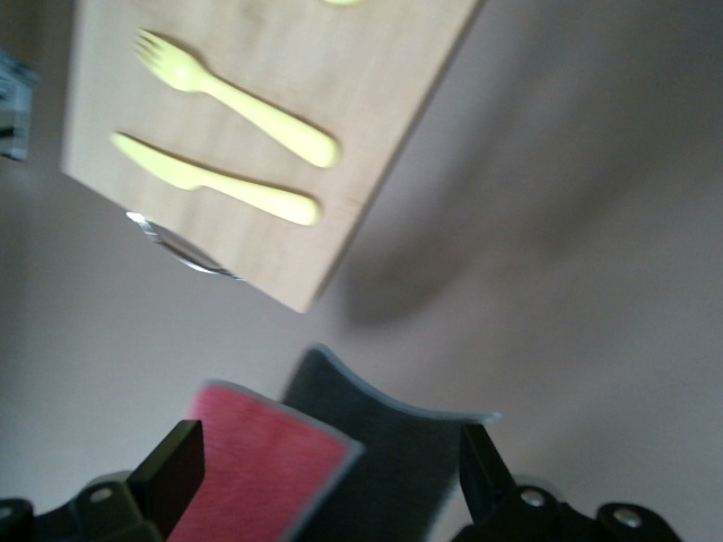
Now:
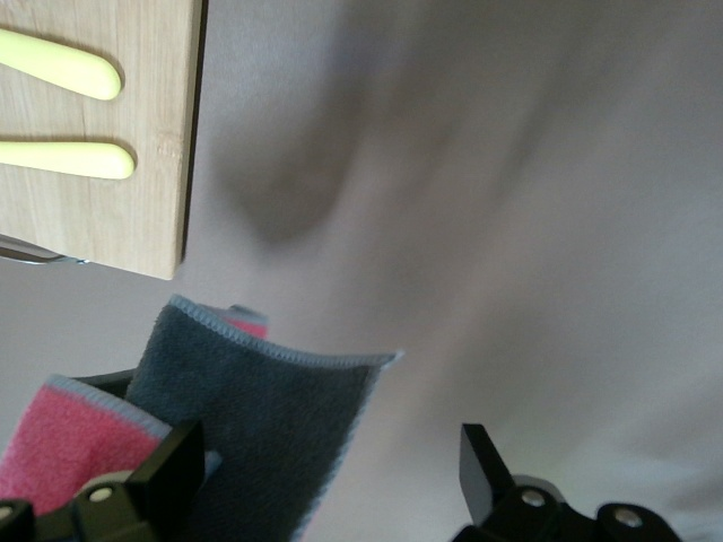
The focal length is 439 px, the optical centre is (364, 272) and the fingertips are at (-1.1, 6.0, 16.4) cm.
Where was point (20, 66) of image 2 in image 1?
[269, 131]
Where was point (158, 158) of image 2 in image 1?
[337, 217]
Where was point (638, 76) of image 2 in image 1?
out of view
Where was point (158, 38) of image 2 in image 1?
[376, 135]
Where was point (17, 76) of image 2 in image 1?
[260, 136]
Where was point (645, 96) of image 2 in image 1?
out of view
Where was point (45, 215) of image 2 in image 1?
[230, 236]
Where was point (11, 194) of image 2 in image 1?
[212, 214]
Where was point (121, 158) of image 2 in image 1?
[310, 210]
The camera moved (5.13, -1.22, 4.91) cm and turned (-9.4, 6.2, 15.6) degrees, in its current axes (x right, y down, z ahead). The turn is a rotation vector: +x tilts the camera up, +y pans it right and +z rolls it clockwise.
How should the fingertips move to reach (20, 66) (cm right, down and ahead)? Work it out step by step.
Same point in image 1: (269, 131)
Lens distortion: small
Without the rotation = (269, 131) rotated by (9.4, -6.2, -15.6) degrees = (161, 82)
Parallax in x = 161 - 20 = 141 px
Pixels from centre = 161 - 364 = -203 px
Depth = (focal length · move right - pixels from centre · move ahead) / parallax = (439 · 5.13 - (-203) · 4.91) / 141 = (2252.07 - (-996.73)) / 141 = 3248.8 / 141 = 23.0 cm
Right of the camera ≈ -18.2 cm
Down from the camera ≈ -11.0 cm
Offset = (right, down, depth) - fingertips = (-18.2, -11.0, 23.0) - (-1.1, 6.0, 16.4) = (-17.1, -17.0, 6.6) cm
If I closed now, would that point be between the fingertips? no
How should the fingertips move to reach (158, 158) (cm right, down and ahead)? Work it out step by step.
Same point in image 1: (337, 217)
Lens distortion: small
Without the rotation = (337, 217) rotated by (9.4, -6.2, -15.6) degrees = (263, 158)
Parallax in x = 263 - 158 = 105 px
Pixels from centre = 263 - 364 = -101 px
Depth = (focal length · move right - pixels from centre · move ahead) / parallax = (439 · 5.13 - (-101) · 4.91) / 105 = (2252.07 - (-495.91)) / 105 = 2747.98 / 105 = 26.2 cm
Right of the camera = (x - centre x) · depth / focal length = (158 - 364) · 26.2 / 439 = -12.3 cm
Down from the camera = (y - centre y) · depth / focal length = (158 - 272) · 26.2 / 439 = -6.8 cm
Offset = (right, down, depth) - fingertips = (-12.3, -6.8, 26.2) - (-1.1, 6.0, 16.4) = (-11.2, -12.8, 9.8) cm
If I closed now, would that point be between the fingertips? no
